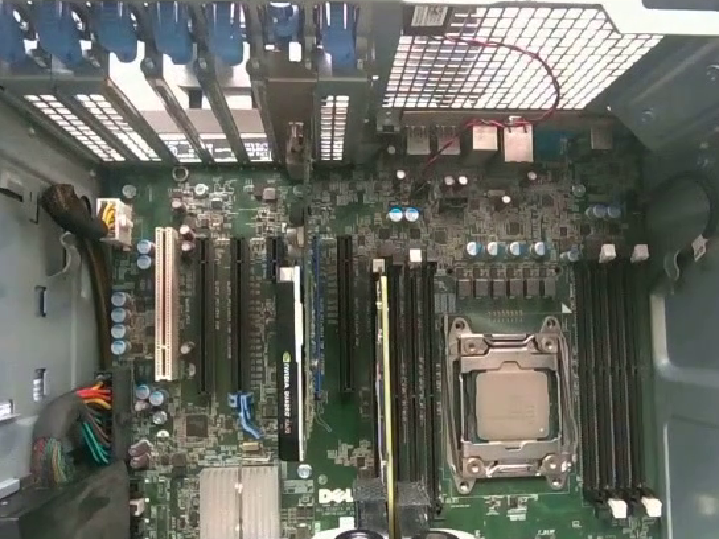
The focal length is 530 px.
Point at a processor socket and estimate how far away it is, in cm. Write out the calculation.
Position in the image: (513, 407)
Edge pixels: (505, 334), (513, 475)
Size in the image = sqrt((513 - 505)**2 + (475 - 334)**2) = 141 px
Real size ~ 8.2 cm
Depth = focal length * real size / size in the image = 530 * 8.2 / 141 = 30.8 cm
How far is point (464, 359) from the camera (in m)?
0.305
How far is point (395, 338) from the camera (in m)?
0.306
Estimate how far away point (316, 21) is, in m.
0.189
